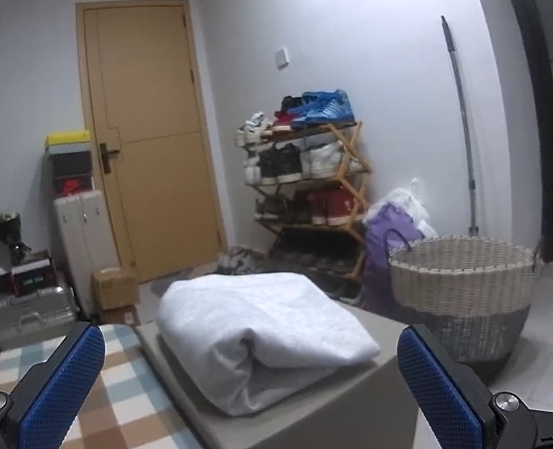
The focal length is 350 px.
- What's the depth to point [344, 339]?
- I'd estimate 0.400 m.
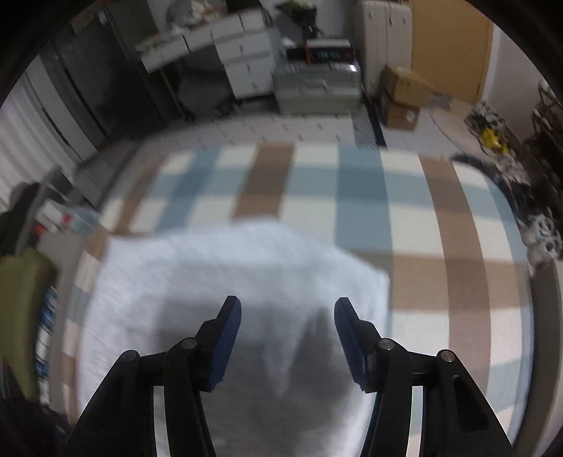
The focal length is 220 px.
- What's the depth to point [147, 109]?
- I'd estimate 1.229 m.
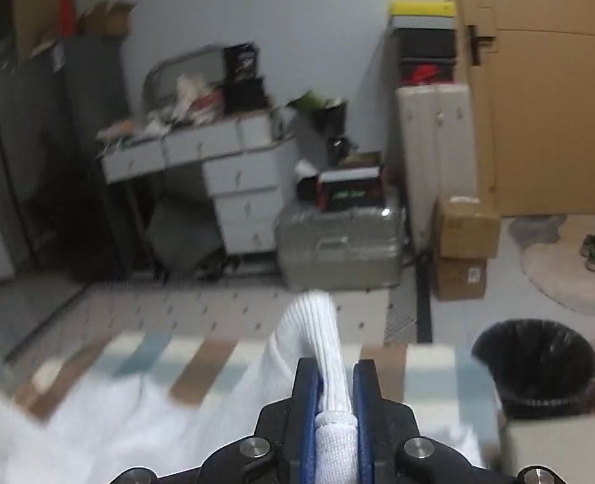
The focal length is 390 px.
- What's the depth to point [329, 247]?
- I'd estimate 1.418 m.
